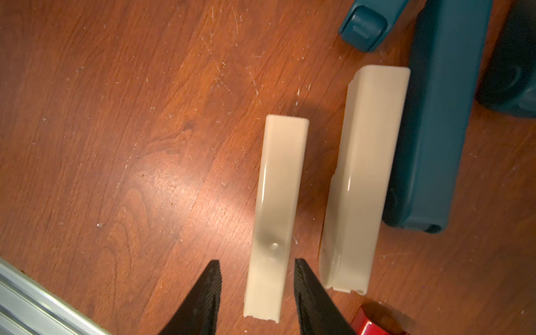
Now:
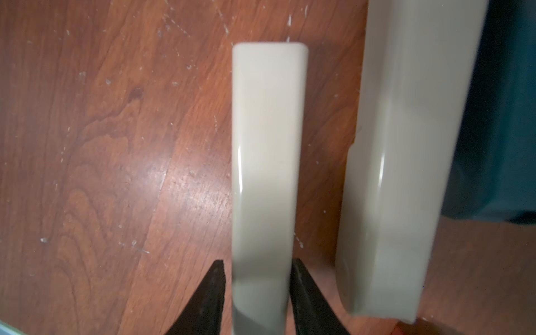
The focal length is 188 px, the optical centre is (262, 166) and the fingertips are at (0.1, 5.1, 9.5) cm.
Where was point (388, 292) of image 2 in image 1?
[350, 272]
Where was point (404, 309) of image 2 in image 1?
[359, 285]
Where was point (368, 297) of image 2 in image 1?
[338, 276]
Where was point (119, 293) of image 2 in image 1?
[153, 272]
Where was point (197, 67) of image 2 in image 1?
[235, 113]
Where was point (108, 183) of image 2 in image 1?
[158, 186]
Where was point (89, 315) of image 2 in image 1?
[125, 288]
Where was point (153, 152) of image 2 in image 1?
[196, 167]
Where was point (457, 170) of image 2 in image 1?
[393, 196]
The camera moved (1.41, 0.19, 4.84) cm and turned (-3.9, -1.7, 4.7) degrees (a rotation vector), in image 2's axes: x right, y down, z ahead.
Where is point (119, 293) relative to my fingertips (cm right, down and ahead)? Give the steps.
Same point in image 1: (153, 272)
Lens distortion: small
Without the rotation = (153, 272) rotated by (3.9, 1.7, -4.7) degrees = (172, 262)
Shift in x = 172 - 119 = 53 px
Pixels from centre = 172 - 262 = -90 px
Depth = (focal length * move right - pixels from centre * move ahead) / shift = (188 * 1.41 - (-90) * 4.84) / 53 = (265.08 - (-435.6)) / 53 = 700.68 / 53 = 13.2 cm
Right of the camera: about -10.1 cm
Down from the camera: about 8.4 cm
From the fingertips = (right, down, depth) - fingertips = (-10.1, 8.4, 13.2) - (0.1, 5.1, 9.5) = (-10.2, 3.3, 3.7) cm
Is that point where the fingertips would close? no
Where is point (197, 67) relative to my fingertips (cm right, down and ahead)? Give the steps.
Same point in image 1: (235, 113)
Lens distortion: small
Without the rotation = (235, 113) rotated by (3.9, 1.7, -4.7) degrees = (235, 101)
Shift in x = 235 - 197 = 38 px
Pixels from centre = 235 - 262 = -27 px
Depth = (focal length * move right - pixels from centre * move ahead) / shift = (188 * 1.41 - (-27) * 4.84) / 38 = (265.08 - (-130.68)) / 38 = 395.76 / 38 = 10.4 cm
Right of the camera: about -3.6 cm
Down from the camera: about -5.1 cm
From the fingertips = (right, down, depth) - fingertips = (-3.6, -5.1, 10.4) - (0.1, 5.1, 9.5) = (-3.7, -10.2, 0.9) cm
Is that point where the fingertips would close? no
